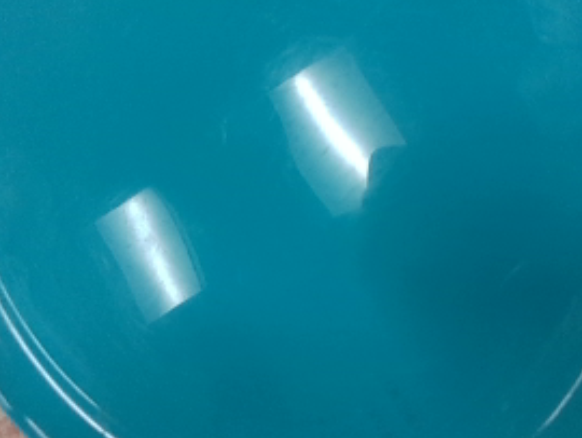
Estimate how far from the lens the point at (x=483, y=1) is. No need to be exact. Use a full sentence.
In this image, the depth of the point at (x=483, y=1) is roughly 0.11 m.

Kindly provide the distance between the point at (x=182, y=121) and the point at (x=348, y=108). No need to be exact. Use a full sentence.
The straight-line distance between the point at (x=182, y=121) and the point at (x=348, y=108) is 0.04 m.

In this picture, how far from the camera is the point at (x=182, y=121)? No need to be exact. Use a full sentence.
The distance from the camera to the point at (x=182, y=121) comes out to 0.14 m.

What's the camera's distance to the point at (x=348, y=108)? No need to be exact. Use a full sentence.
The range from the camera to the point at (x=348, y=108) is 0.12 m.

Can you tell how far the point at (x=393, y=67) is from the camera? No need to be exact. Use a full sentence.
The z-distance from the camera to the point at (x=393, y=67) is 0.12 m.

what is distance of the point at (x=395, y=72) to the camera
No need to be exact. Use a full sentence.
The point at (x=395, y=72) lies at roughly 0.12 m from the camera.

